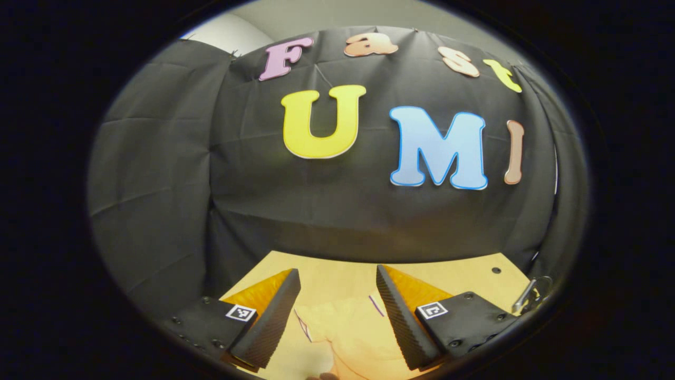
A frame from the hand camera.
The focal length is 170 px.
| deeper object, the spot at pixel (307, 306) vs the spot at pixel (365, 274) | The spot at pixel (365, 274). |
| deeper object, the spot at pixel (353, 264) vs the spot at pixel (213, 231) | The spot at pixel (213, 231). |
| the spot at pixel (213, 231) to the spot at pixel (365, 274) straight line | 92.0 cm. |
| lens-to-spot at pixel (261, 182) distance | 73.6 cm. |
| the spot at pixel (264, 176) depth from viewpoint | 73.1 cm. |
